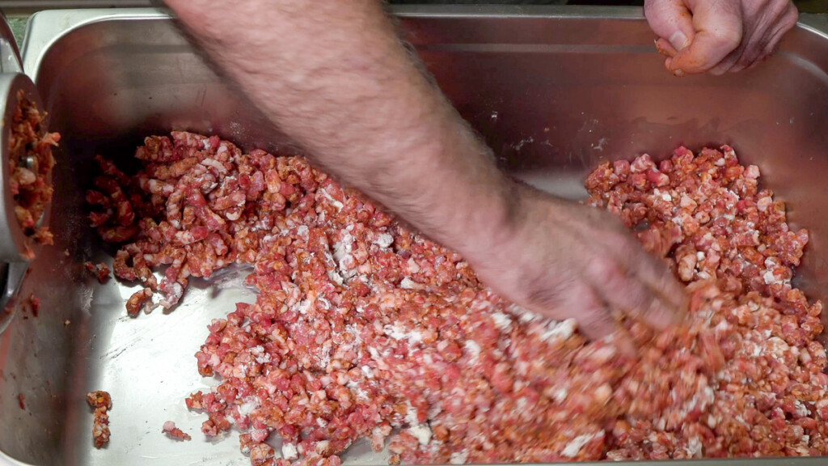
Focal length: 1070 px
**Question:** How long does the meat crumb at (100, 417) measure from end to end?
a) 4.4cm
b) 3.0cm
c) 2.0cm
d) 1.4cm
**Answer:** b) 3.0cm

